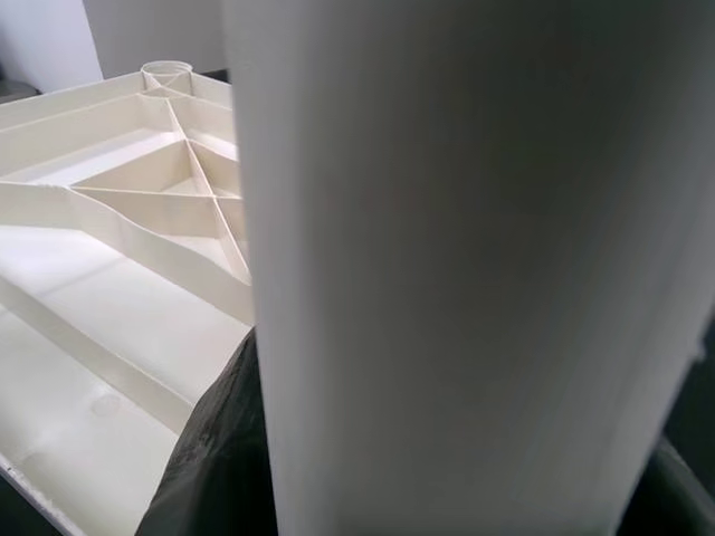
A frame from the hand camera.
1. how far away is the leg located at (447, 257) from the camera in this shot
~1.8in.
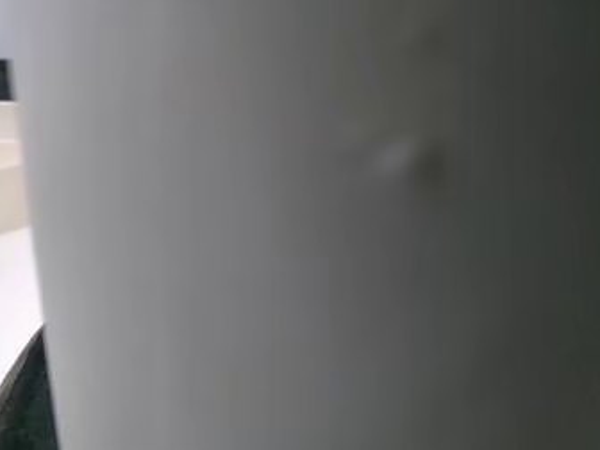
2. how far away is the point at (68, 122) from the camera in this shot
~2.4in.
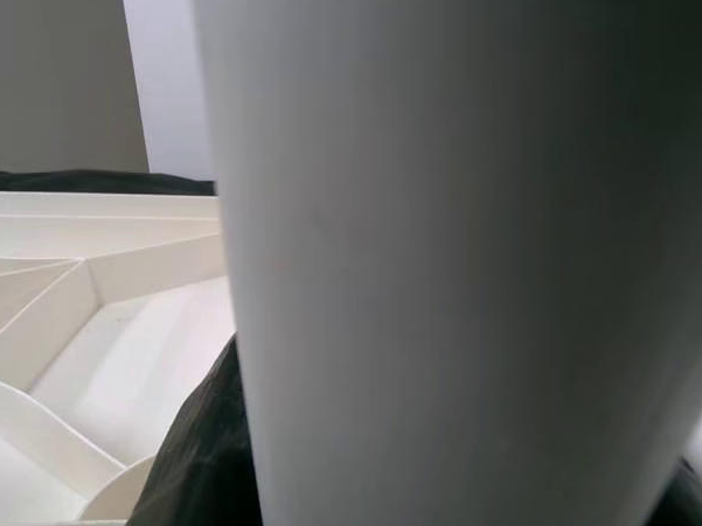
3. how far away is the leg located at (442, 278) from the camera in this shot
~2.1in.
